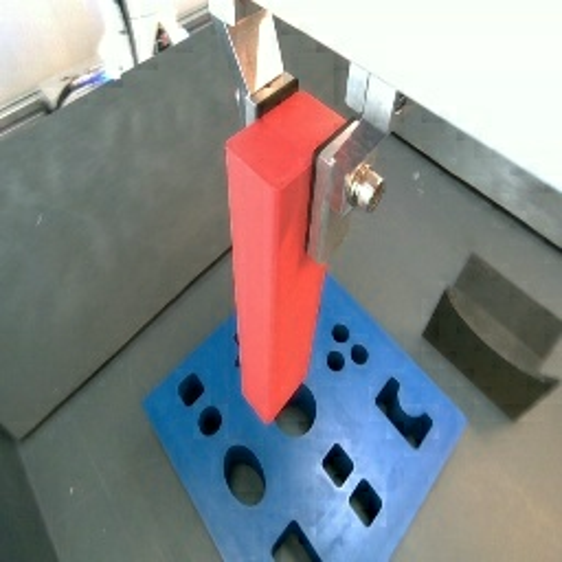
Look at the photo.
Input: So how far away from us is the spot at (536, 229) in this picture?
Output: The depth is 19.9 inches.
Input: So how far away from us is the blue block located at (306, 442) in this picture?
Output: The depth is 12.8 inches.
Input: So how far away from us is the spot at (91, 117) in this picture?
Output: The depth is 14.1 inches.
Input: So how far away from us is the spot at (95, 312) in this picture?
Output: The depth is 15.6 inches.
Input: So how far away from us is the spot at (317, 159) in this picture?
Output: The depth is 4.7 inches.
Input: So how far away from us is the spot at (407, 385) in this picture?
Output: The depth is 13.8 inches.
